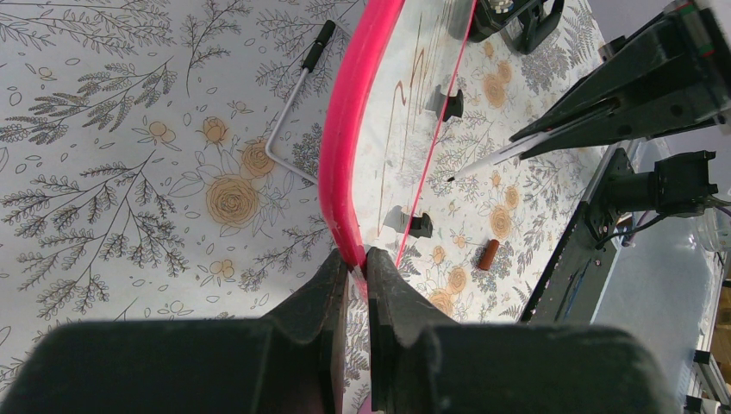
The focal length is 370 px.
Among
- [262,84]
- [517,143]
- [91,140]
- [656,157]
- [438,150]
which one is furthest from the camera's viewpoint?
[656,157]

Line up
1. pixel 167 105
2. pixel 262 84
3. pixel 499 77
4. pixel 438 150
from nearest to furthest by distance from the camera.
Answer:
pixel 167 105, pixel 262 84, pixel 438 150, pixel 499 77

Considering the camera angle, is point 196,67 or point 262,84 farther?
point 262,84

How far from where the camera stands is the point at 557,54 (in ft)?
1.92

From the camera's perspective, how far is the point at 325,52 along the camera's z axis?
0.34m

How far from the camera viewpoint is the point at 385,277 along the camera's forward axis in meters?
0.10

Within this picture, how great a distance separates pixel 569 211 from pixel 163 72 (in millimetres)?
553

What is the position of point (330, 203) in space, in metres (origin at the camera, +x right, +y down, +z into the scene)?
(-0.009, -0.002, 0.094)

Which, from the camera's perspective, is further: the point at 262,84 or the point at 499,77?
the point at 499,77

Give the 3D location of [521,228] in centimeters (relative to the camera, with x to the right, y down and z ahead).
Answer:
(20.5, 2.4, 49.0)

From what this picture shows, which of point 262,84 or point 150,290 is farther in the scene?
point 262,84

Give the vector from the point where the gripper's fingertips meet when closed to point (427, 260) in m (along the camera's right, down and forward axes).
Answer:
(0.066, 0.034, 0.242)

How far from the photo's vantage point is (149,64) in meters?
0.26

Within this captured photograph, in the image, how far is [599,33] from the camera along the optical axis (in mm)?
680

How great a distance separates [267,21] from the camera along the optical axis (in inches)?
12.37

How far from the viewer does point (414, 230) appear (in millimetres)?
346

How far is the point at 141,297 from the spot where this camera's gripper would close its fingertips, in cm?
18.1

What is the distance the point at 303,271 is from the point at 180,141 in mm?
137

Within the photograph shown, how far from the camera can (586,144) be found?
10.27 inches

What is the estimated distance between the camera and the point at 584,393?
0.098 ft

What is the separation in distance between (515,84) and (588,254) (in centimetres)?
28.7

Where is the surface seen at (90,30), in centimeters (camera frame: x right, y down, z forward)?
(-18.4, -12.0, 24.3)

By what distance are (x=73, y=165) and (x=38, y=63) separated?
0.213ft

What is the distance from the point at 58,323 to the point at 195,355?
0.26 m

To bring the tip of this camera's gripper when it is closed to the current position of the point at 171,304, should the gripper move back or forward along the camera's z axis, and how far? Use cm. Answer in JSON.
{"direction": "forward", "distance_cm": 10.5}

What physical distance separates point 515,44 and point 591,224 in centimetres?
30.0

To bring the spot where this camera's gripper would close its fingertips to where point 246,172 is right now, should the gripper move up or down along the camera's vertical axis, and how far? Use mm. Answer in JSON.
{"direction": "up", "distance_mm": 49}
